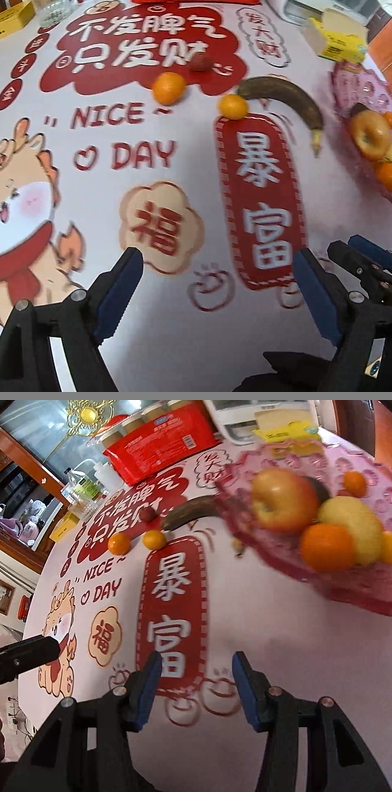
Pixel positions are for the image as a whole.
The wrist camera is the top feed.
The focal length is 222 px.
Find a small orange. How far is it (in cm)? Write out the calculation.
Location: (233, 106)
Edge pixels: (219, 100), (247, 114)
Apparent span = √((247 − 219)² + (114 − 100)²) = 31 px
Real span ≈ 3.6 cm
Depth = focal length × real span / apparent span = 222 × 3.6 / 31 = 25.8 cm
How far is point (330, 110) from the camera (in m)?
0.315
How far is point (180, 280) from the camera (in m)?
0.200
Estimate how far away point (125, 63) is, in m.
0.258
